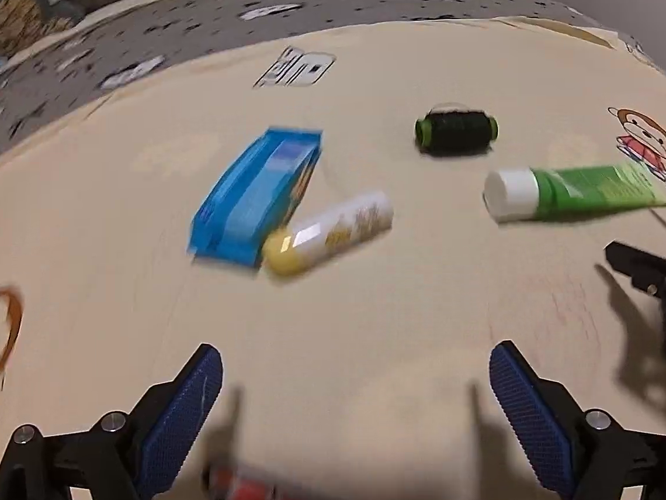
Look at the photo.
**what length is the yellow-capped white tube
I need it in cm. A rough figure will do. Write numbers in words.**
Seven centimetres.

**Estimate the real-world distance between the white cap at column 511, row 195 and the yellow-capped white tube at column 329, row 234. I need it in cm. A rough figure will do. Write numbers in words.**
Ten centimetres.

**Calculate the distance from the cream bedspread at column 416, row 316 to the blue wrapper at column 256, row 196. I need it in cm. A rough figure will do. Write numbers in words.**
Ten centimetres.

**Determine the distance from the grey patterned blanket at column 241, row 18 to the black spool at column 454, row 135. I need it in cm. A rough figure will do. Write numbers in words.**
Forty-two centimetres.

